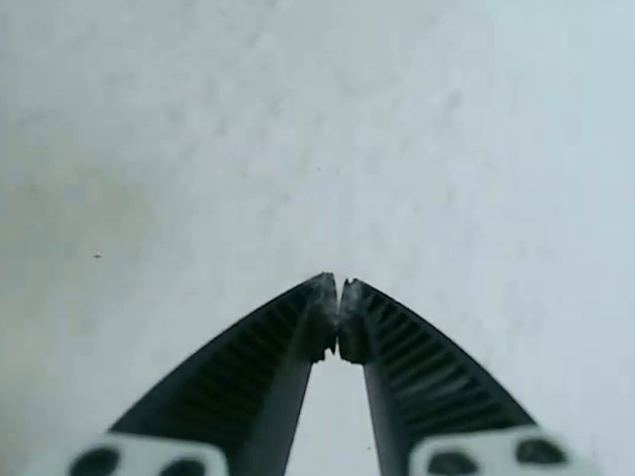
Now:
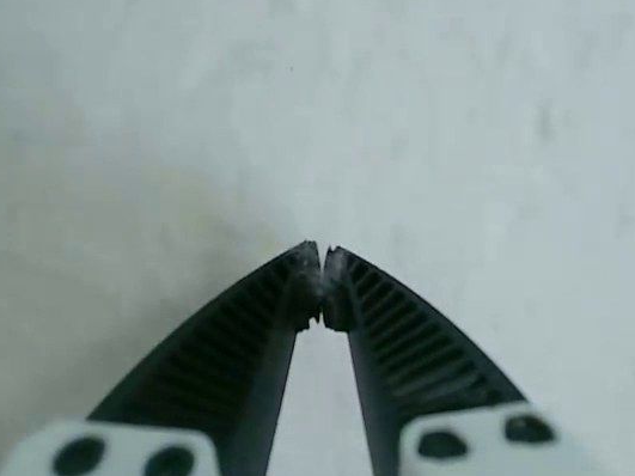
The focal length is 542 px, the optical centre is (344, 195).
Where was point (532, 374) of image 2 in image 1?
out of view
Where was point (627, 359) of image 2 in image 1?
out of view
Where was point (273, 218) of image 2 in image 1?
hidden
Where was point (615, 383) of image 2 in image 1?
out of view
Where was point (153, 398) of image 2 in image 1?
on the gripper
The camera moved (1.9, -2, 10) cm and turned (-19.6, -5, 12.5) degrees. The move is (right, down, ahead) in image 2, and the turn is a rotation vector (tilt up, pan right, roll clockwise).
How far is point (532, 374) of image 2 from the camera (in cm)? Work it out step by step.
In image 1: out of view, so can't triangulate
Depth ≈ 22.4 cm
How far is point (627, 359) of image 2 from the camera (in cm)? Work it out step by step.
In image 1: out of view, so can't triangulate
Depth ≈ 23.7 cm
